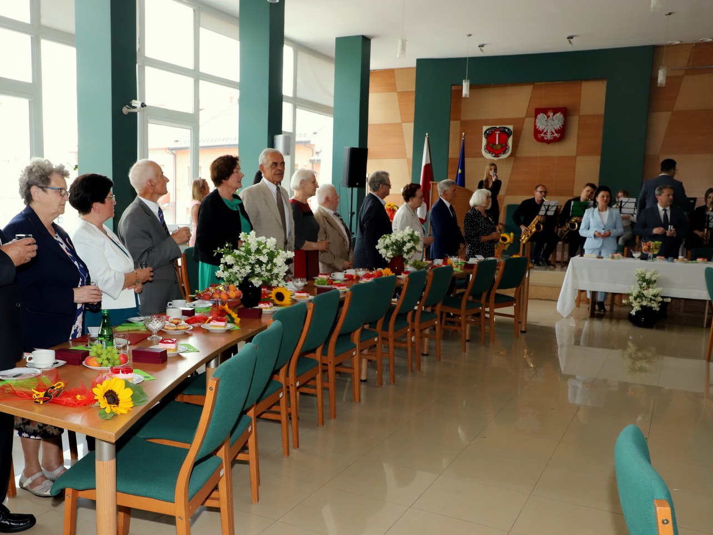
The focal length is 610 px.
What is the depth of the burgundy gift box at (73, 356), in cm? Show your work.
Opposite edges: (54, 351), (89, 354)
Real size ≈ 14.6 cm
Size in pixels = sqrt((89 - 54)^2 + (354 - 351)^2) = 35 px
Distance = focal length * real size / size in pixels = 610 * 14.6 / 35 = 254.5 cm
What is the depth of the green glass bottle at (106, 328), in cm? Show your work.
Opposite edges: (105, 309), (105, 346)
Real size ≈ 17.2 cm
Size in pixels = 346 - 309 = 37 px
Distance = focal length * real size / size in pixels = 610 * 17.2 / 37 = 283.6 cm
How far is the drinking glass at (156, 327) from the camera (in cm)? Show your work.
Opposite edges: (155, 314), (155, 343)
Real size ≈ 14.8 cm
Size in pixels = 343 - 314 = 29 px
Distance = focal length * real size / size in pixels = 610 * 14.8 / 29 = 311.3 cm
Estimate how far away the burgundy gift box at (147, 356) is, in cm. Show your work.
Opposite edges: (131, 354), (167, 356)
Real size ≈ 15.5 cm
Size in pixels = sqrt((167 - 131)^2 + (356 - 354)^2) = 36 px
Distance = focal length * real size / size in pixels = 610 * 15.5 / 36 = 262.6 cm
